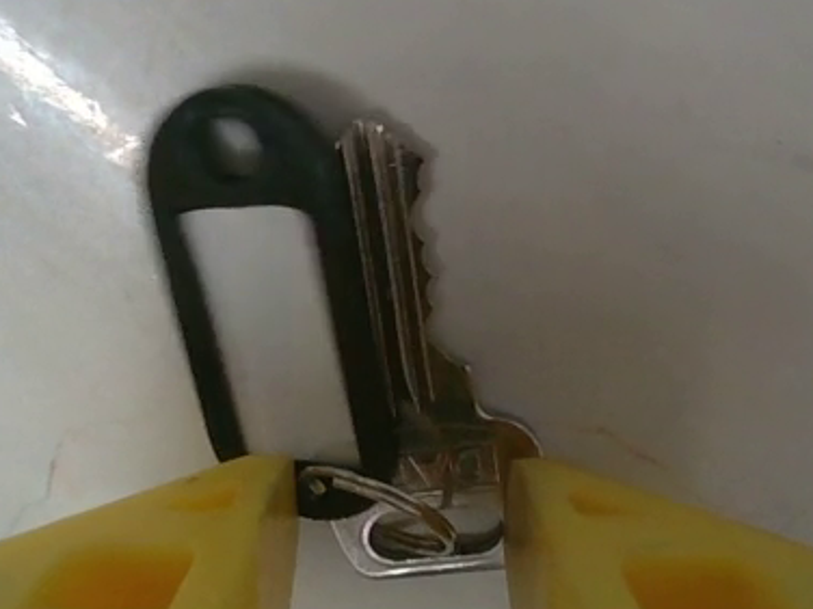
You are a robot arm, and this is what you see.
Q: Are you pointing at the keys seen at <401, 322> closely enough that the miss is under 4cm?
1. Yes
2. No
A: 1
